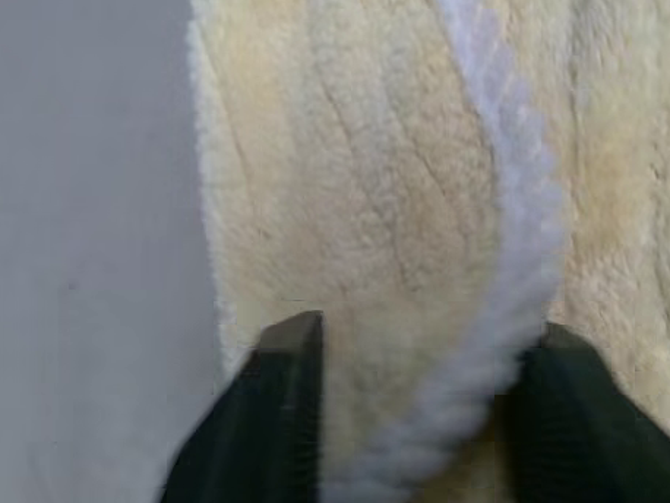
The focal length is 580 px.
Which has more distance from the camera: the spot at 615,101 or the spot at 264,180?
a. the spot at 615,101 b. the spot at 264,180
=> b
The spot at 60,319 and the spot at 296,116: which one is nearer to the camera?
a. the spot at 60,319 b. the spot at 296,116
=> b
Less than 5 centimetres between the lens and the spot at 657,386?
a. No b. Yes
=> a
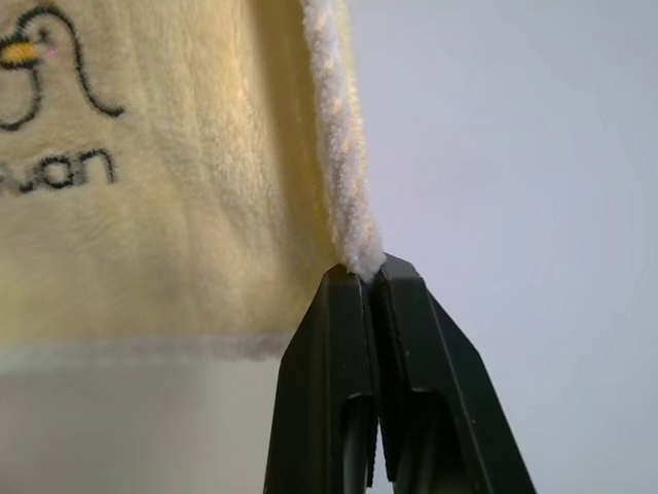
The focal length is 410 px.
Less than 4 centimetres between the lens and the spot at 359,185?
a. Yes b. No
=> b
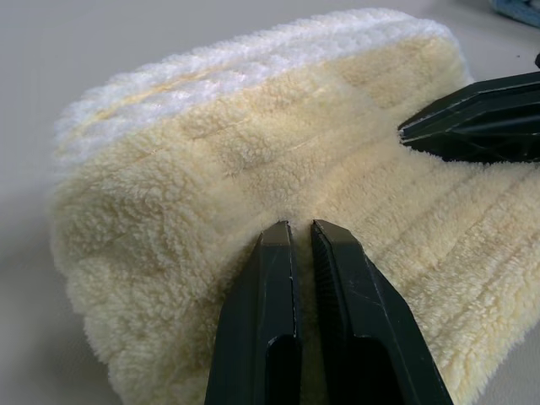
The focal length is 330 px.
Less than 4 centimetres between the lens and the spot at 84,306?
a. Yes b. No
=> b
